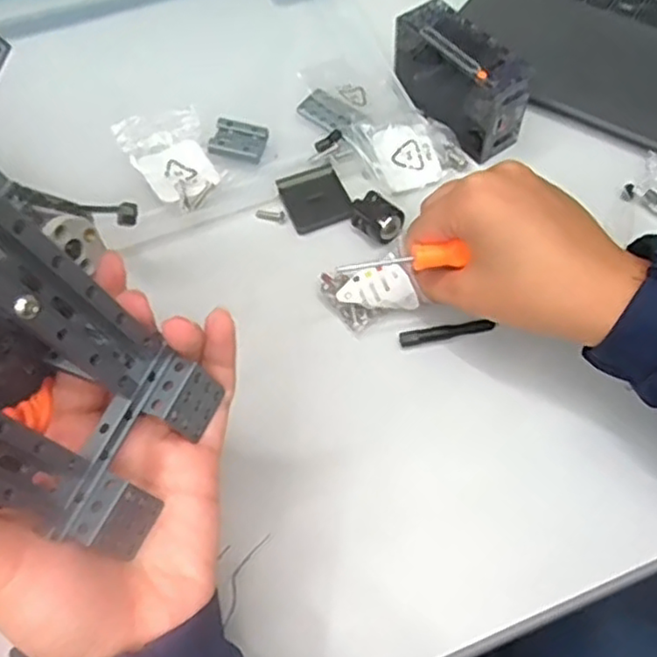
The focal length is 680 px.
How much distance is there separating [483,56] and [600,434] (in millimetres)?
228

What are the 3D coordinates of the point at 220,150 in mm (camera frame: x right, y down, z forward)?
(-66, -109, 428)

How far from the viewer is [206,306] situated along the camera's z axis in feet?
1.290

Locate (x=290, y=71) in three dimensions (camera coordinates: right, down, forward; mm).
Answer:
(-25, -173, 468)

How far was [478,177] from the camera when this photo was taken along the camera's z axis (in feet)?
1.017

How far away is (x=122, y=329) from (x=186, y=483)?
2.50 inches

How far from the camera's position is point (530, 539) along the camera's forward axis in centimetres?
32.3

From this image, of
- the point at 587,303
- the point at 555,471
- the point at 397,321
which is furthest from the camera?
the point at 397,321

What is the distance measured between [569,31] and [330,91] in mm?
186

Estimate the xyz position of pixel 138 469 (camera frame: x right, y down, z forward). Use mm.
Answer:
(-71, 53, 258)

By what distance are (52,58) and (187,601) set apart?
0.398m

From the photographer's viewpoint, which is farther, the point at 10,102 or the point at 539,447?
the point at 10,102

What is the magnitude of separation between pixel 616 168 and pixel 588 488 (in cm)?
20.0

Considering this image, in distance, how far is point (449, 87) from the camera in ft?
1.437

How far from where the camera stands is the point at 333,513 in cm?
32.6

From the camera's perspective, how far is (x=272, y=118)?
0.450 metres

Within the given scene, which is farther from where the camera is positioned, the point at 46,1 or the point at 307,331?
the point at 46,1

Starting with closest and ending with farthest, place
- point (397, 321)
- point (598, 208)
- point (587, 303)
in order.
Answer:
1. point (587, 303)
2. point (397, 321)
3. point (598, 208)

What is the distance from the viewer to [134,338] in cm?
23.8

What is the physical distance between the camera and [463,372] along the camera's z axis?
35.9 cm

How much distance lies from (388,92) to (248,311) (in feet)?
0.599

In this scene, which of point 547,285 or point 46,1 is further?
point 46,1

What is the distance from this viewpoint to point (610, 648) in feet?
1.387
